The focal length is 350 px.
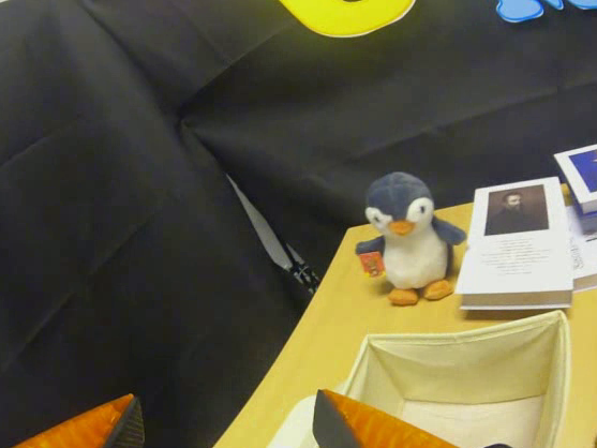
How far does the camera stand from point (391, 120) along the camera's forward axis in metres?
0.757

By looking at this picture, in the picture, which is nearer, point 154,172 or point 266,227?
point 154,172

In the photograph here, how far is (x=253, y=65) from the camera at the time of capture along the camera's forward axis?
790 mm

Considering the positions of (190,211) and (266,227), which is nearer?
(190,211)

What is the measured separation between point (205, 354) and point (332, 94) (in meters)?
0.824

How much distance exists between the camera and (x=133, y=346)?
0.718 m

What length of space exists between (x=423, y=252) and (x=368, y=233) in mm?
325

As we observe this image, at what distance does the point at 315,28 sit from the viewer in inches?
26.47

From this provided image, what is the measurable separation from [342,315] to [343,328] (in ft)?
0.125

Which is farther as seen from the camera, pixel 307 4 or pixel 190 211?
pixel 190 211

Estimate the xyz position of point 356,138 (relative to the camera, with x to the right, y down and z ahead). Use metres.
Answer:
(0.144, -0.234, 0.820)

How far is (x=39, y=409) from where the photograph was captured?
1.614 ft

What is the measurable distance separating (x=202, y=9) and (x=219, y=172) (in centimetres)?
53.9

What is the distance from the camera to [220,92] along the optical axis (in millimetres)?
872

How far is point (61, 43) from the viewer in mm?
681

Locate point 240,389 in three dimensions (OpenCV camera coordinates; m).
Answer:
(-0.153, 0.555, 0.916)

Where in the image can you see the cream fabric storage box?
[472,367]

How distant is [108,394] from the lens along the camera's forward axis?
2.070ft
